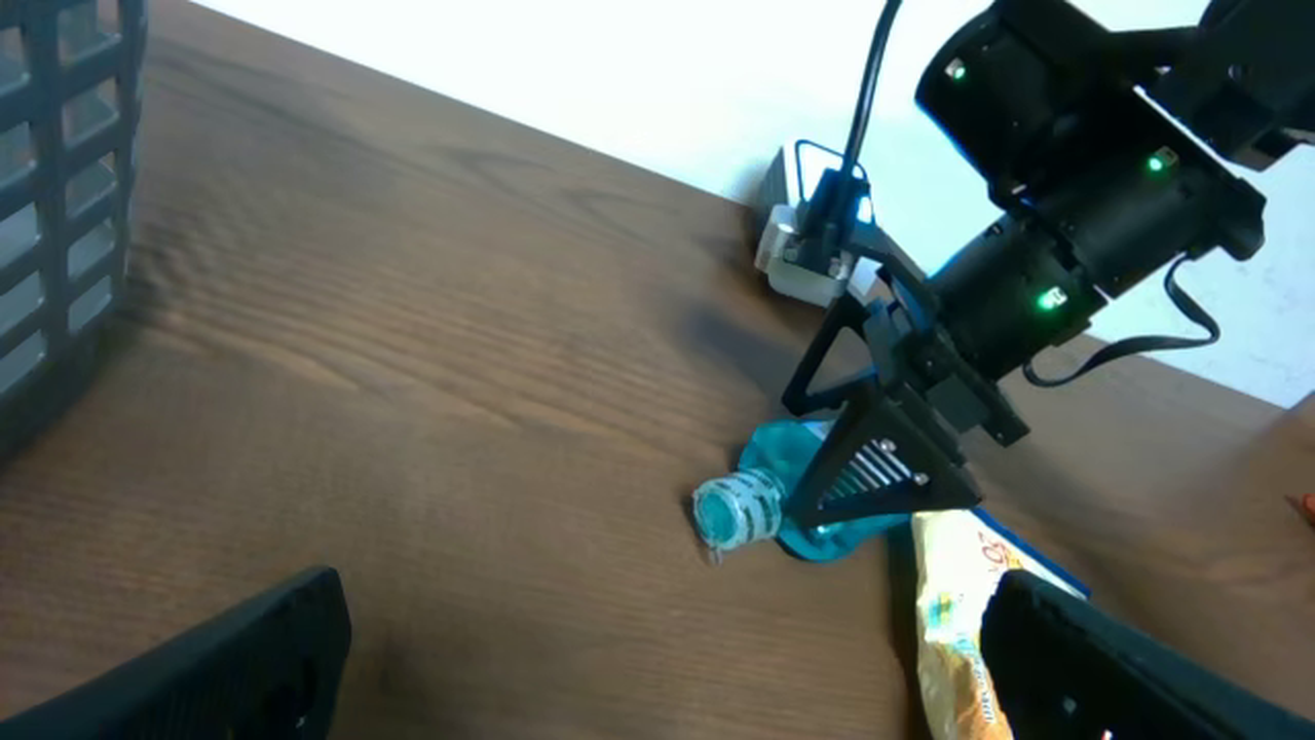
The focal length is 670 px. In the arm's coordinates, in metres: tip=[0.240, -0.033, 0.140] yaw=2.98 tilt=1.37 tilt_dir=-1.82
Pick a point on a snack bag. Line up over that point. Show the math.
Snack bag: at (970, 547)
Spot straight below the gripper: below the image
Error right in the image ≈ 0.212 m
Error up in the image ≈ 0.146 m
Image right, in the arm's axes = (cos(yaw), sin(yaw)) = (cos(2.98), sin(2.98)) = (-0.987, 0.161)
Image up, in the arm's axes = (-sin(yaw), cos(yaw)) = (-0.161, -0.987)
Move = error right × image right + error up × image up = 0.212 × (-0.987, 0.161) + 0.146 × (-0.161, -0.987) = (-0.233, -0.110) m
Target = tip + move = (0.240, -0.033) + (-0.233, -0.110) = (0.007, -0.143) m
Distance to move = √((-0.233)² + (-0.110)²) = 0.258 m
Lined up already (within 0.02 m)? 0.258 ≥ 0.02, so no
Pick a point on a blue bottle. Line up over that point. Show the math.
Blue bottle: at (742, 500)
Spot straight below the gripper: below the image
Error right in the image ≈ 0.094 m
Error up in the image ≈ 0.146 m
Image right, in the arm's axes = (cos(yaw), sin(yaw)) = (cos(2.98), sin(2.98)) = (-0.987, 0.161)
Image up, in the arm's axes = (-sin(yaw), cos(yaw)) = (-0.161, -0.987)
Move = error right × image right + error up × image up = 0.094 × (-0.987, 0.161) + 0.146 × (-0.161, -0.987) = (-0.116, -0.129) m
Target = tip + move = (0.240, -0.033) + (-0.116, -0.129) = (0.124, -0.162) m
Distance to move = √((-0.116)² + (-0.129)²) = 0.173 m
Lined up already (within 0.02 m)? 0.173 ≥ 0.02, so no
